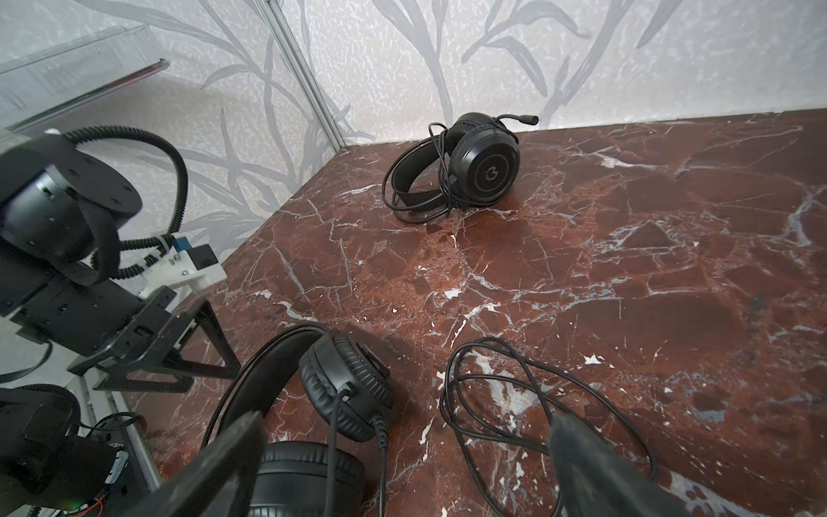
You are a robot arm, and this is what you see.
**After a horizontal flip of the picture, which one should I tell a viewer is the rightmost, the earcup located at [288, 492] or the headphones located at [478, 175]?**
the earcup

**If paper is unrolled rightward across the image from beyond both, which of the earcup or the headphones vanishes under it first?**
the earcup

